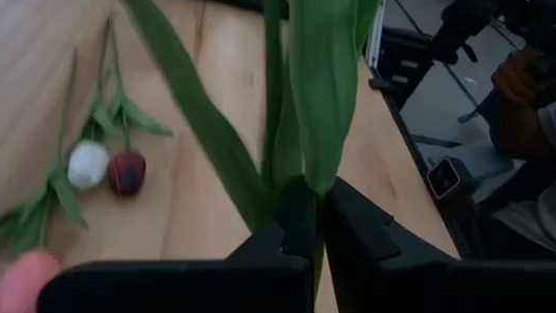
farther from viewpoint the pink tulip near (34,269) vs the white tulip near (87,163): The white tulip.
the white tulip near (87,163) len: 4.8 centimetres.
